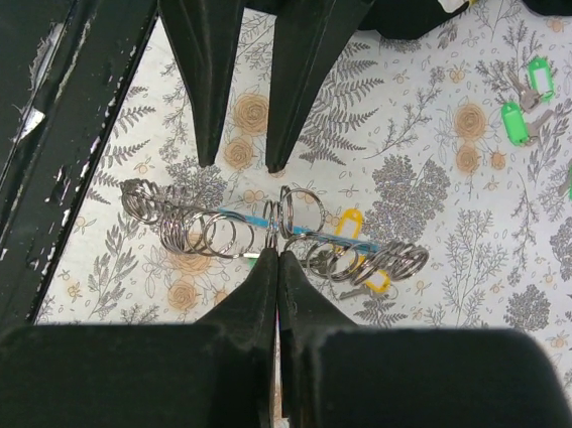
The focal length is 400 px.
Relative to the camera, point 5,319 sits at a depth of 34.4 cm.
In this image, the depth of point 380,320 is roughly 42.2 cm.
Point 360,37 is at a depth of 39.9 cm.
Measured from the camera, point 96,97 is 35.1 cm away.
